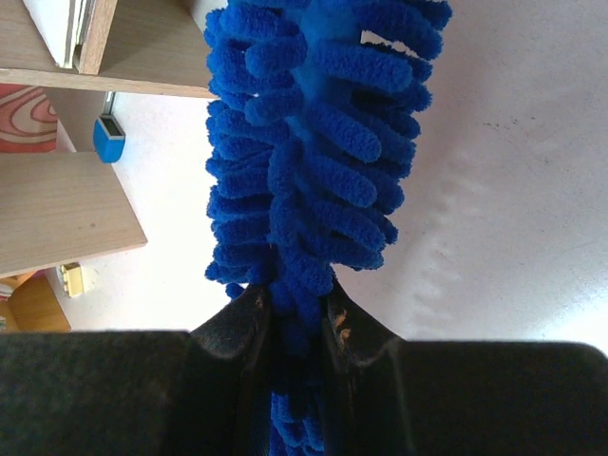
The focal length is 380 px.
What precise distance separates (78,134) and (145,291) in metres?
0.242

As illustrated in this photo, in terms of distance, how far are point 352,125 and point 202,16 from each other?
11.74 inches

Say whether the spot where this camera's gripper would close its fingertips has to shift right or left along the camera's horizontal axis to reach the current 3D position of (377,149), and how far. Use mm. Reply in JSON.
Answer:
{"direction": "right", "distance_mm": 20}

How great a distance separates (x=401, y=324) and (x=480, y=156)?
120 millimetres

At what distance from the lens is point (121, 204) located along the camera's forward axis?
484mm

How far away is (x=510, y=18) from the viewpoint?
0.181 m

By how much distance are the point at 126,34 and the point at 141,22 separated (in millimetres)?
26

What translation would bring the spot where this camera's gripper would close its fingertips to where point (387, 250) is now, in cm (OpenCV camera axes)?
(5.8, -0.5, 10.2)

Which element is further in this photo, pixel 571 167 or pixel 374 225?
pixel 571 167

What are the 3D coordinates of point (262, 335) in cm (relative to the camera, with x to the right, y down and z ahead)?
(-0.9, 2.4, 8.9)

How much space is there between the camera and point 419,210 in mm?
231

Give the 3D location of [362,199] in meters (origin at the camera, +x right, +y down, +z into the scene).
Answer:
(0.015, -0.008, 0.098)

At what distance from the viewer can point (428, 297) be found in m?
0.238

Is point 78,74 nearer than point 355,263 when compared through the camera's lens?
No

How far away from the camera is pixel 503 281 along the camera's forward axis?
20.7 cm

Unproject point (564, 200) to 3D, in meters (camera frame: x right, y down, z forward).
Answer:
(0.127, -0.015, 0.181)

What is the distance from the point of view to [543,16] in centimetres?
17.3

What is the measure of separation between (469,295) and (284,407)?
0.151 m

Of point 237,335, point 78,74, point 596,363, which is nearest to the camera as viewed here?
point 596,363

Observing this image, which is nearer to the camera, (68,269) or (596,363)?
(596,363)

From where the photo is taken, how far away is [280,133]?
10.5 cm

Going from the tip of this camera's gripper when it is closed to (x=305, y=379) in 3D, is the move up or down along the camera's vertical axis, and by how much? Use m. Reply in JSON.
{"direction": "down", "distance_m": 0.027}

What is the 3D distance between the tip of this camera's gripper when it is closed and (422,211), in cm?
11.4

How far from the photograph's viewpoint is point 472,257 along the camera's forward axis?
0.215 m

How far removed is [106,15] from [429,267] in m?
0.235

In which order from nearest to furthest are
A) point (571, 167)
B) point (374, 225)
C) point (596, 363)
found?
1. point (596, 363)
2. point (374, 225)
3. point (571, 167)

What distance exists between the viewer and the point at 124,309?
1.883 ft
